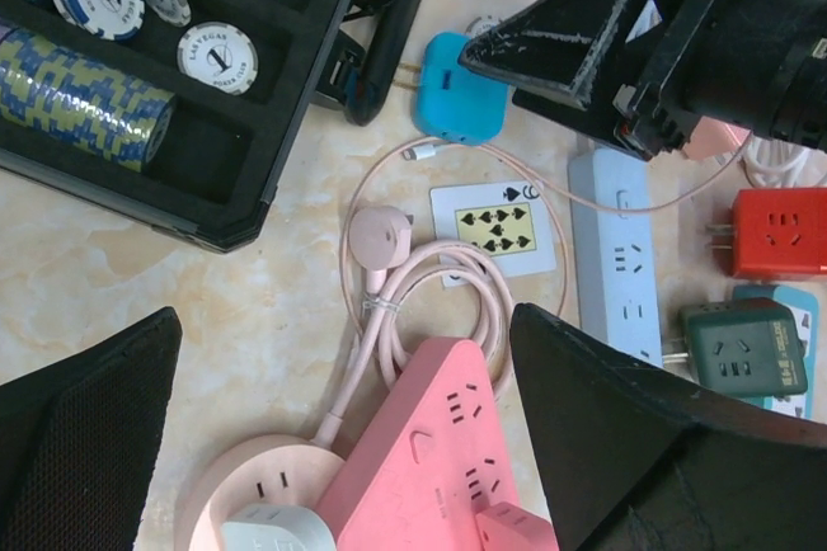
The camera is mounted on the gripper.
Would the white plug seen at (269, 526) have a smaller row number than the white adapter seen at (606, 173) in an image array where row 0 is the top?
No.
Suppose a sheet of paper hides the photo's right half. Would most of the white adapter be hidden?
Yes.
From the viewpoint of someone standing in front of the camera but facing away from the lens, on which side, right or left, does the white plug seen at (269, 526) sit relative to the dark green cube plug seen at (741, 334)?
Left.
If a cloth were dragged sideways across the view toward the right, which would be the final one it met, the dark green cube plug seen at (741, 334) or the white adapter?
The dark green cube plug.
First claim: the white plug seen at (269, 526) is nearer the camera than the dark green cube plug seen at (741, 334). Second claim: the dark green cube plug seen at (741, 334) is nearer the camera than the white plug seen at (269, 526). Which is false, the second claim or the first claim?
The second claim.
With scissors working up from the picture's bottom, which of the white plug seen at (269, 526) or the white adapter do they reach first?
The white plug.
